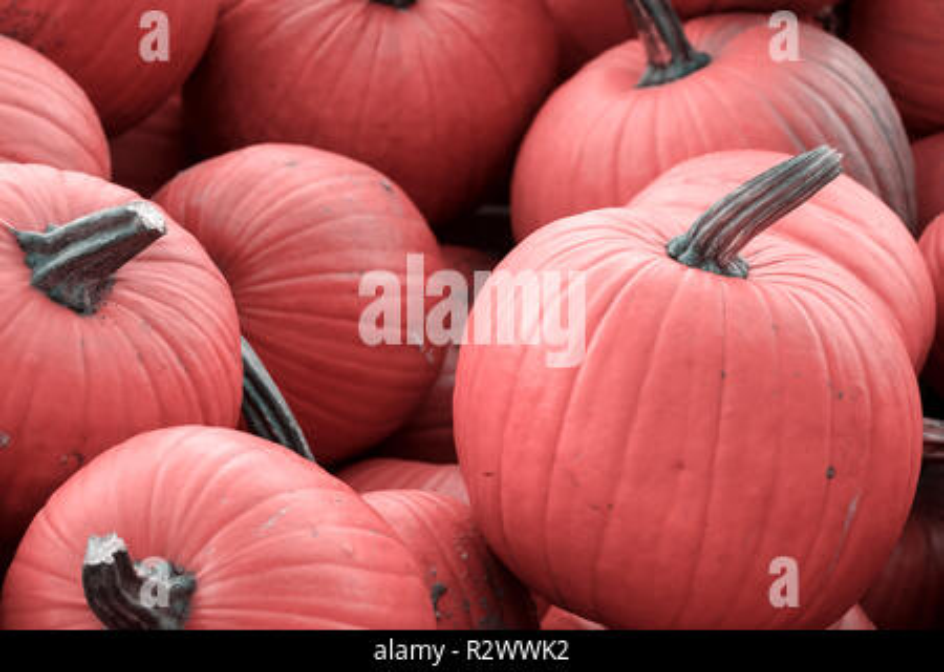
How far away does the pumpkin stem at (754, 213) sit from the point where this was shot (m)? 1.082 meters
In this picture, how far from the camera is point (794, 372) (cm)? 104.0 centimeters
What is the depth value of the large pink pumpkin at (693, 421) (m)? 1.032 meters
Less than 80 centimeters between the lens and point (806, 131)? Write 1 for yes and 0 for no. 0
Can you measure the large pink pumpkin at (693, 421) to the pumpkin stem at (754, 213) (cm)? 13.5 centimeters
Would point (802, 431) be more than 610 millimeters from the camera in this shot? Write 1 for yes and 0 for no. 1
